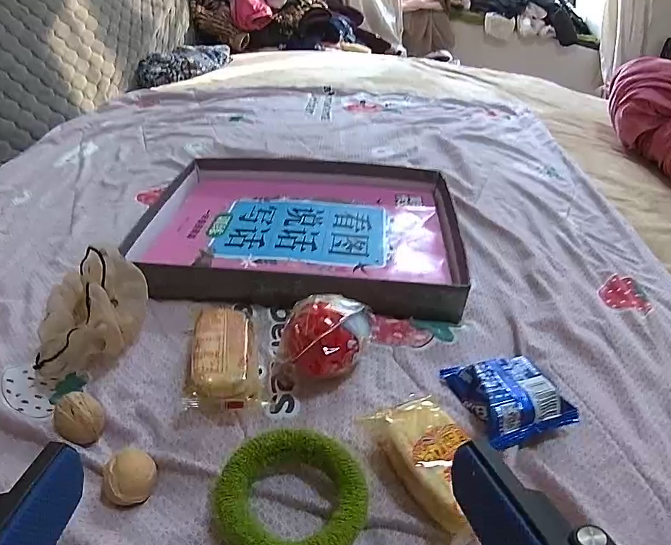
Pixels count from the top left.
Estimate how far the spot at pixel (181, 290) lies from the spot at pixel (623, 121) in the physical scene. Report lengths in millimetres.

930mm

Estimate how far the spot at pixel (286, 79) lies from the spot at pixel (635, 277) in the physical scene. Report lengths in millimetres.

989mm

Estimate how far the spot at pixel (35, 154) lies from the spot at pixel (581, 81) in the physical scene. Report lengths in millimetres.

3052mm

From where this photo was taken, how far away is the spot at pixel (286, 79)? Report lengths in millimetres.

1118mm

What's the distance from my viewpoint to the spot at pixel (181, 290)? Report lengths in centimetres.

35.2cm

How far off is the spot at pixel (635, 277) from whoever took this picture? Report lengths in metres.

0.408m

